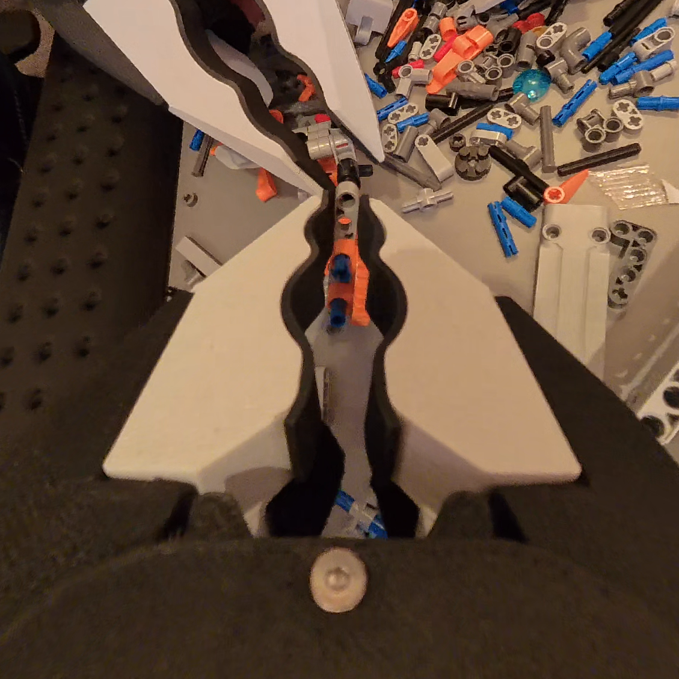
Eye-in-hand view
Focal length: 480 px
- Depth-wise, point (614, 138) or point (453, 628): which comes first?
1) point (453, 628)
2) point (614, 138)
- 1
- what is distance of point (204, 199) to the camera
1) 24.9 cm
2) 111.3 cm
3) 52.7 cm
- 1
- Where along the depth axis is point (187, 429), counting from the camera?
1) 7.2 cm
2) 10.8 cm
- 1
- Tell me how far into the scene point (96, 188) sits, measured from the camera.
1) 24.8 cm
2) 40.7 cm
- 1
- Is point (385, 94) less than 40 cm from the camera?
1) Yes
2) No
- 1
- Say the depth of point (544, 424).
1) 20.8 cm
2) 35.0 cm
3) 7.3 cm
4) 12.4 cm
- 3
